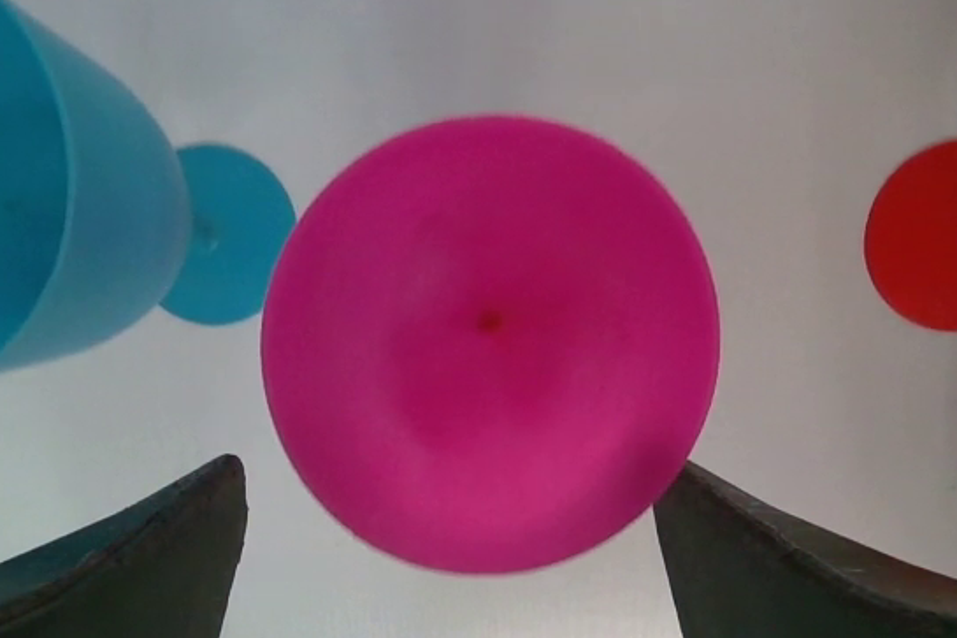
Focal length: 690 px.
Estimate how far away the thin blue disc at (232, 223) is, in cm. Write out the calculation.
Physical span: about 7.2 cm
Endpoints: (221, 324), (240, 151)
Span in pixels = sqrt((240 - 221)^2 + (324 - 151)^2) = 174 px
Distance from the camera = focal length * physical span / span in pixels = 690 * 7.2 / 174 = 28.6 cm
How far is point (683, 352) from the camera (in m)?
0.124
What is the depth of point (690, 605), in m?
0.126
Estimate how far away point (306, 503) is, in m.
0.303
